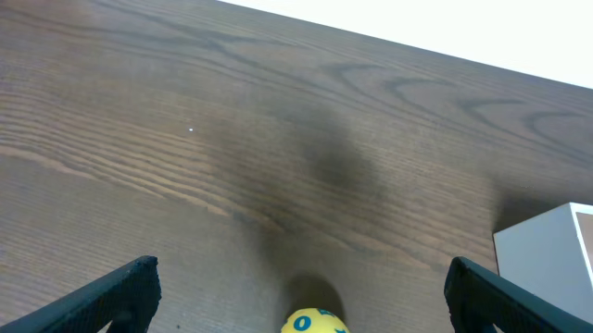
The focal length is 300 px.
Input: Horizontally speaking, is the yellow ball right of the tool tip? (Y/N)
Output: Y
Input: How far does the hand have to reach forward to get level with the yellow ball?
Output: 9.3 centimeters
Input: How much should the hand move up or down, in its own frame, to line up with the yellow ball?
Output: 14.6 centimeters down
